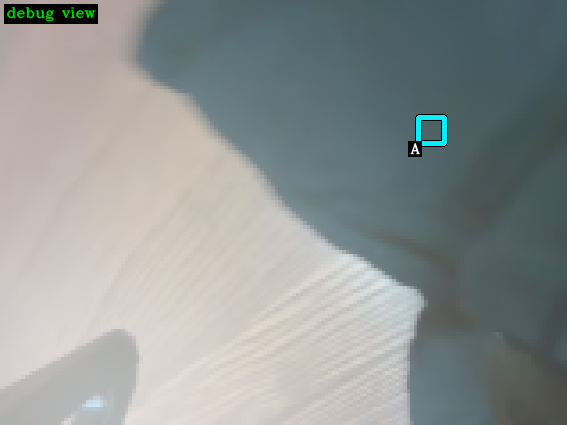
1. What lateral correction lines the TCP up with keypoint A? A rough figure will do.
It comes to 7 cm to the right.
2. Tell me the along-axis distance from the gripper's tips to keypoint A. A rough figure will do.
Still 14 cm.
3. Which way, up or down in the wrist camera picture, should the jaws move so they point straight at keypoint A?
Up.
